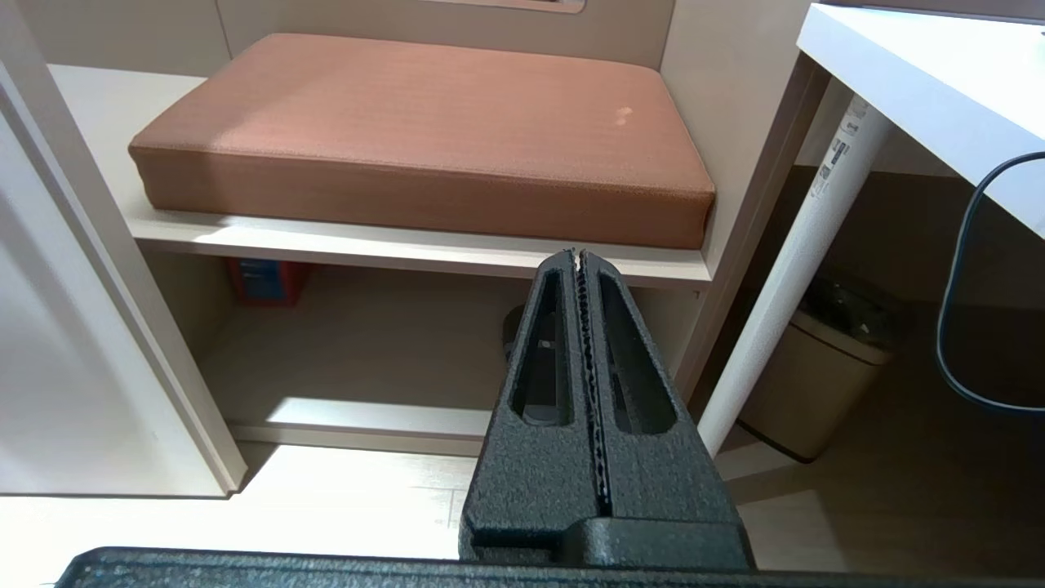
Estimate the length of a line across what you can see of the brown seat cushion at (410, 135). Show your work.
Physical size ≈ 65.9 cm
Edges: (159, 115), (700, 158)
Size in the image = √((700 - 159)² + (158 - 115)²) = 543 px
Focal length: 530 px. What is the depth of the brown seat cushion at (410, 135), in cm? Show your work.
Distance = focal length × physical size / size in the image = 530 × 65.9 / 543 = 64.3 cm
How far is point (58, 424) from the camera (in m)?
0.672
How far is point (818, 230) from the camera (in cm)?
48.0
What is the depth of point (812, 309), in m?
0.798
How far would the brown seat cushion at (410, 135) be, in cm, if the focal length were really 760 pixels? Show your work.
Distance = focal length × physical size / size in the image = 760 × 65.9 / 543 = 92.2 cm
